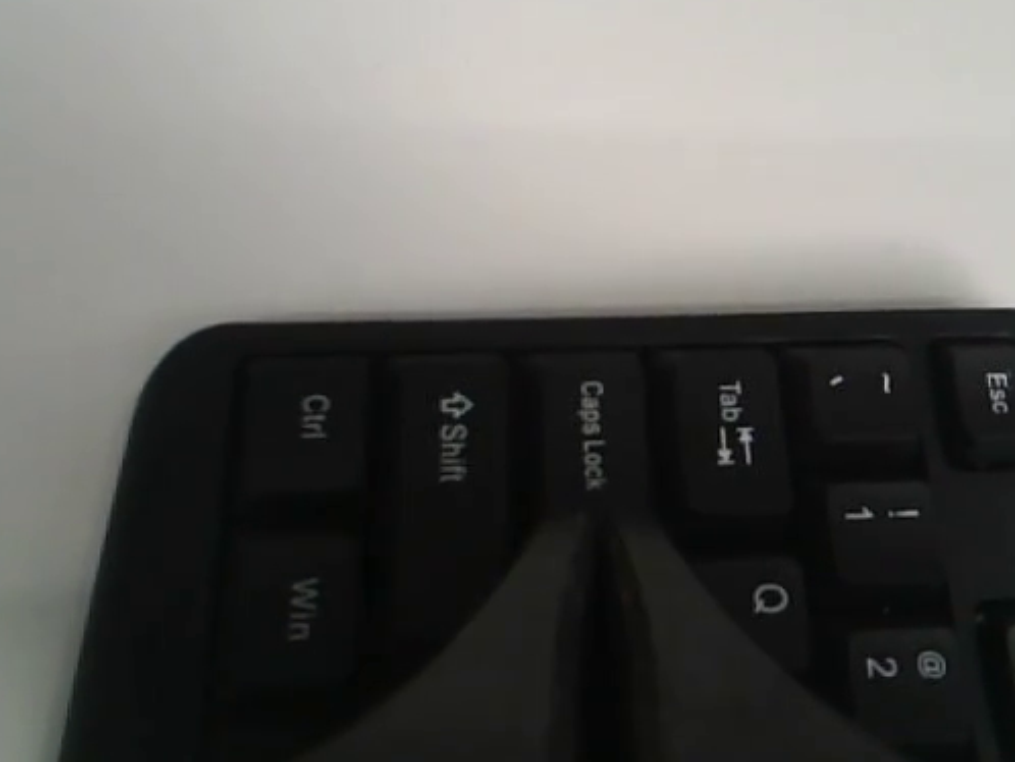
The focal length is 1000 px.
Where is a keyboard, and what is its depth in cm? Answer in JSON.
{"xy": [897, 494], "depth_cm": 13.4}
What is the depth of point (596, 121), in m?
0.175
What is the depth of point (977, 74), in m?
0.185
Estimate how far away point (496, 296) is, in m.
0.161
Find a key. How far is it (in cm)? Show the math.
Pixel: (304, 404)
Opposite edges: (304, 359), (304, 492)
Size in pixels = 492 − 359 = 133 px
Real size ≈ 1.9 cm
Depth = focal length × real size / size in pixels = 1000 × 1.9 / 133 = 14.3 cm
